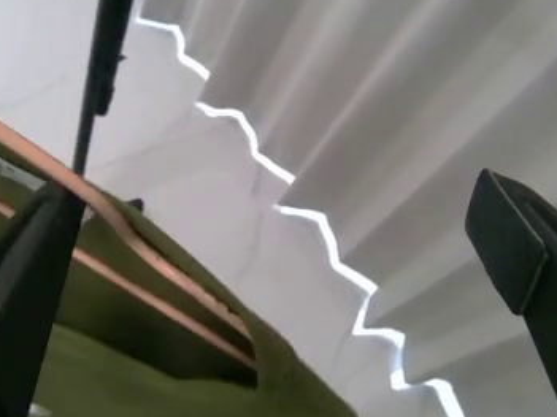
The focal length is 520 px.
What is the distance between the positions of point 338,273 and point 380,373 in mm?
282

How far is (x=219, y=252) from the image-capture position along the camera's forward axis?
1346 mm

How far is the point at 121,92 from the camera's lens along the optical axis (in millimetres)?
1478

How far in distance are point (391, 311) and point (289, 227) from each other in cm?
35.9

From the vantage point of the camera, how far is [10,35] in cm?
142.9

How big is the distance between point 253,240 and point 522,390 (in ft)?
2.376

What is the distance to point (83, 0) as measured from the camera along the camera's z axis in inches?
63.49

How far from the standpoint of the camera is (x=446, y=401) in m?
1.357

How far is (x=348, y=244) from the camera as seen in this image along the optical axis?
4.687ft

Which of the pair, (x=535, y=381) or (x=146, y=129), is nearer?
(x=535, y=381)

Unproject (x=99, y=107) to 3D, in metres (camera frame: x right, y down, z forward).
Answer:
(-0.304, -0.173, 0.851)

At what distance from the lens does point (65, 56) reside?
147.1 cm

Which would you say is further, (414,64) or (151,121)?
(151,121)

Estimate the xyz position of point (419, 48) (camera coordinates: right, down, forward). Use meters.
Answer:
(0.289, -0.331, 1.075)

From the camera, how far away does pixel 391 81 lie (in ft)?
3.772

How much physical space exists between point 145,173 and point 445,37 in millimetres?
804

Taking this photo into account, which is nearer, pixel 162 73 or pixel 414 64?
pixel 414 64

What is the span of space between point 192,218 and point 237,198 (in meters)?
0.154

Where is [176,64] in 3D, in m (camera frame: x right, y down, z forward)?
(-0.326, -0.464, 1.621)

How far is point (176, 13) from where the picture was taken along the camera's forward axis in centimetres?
162.2

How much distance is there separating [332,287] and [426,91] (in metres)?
0.594
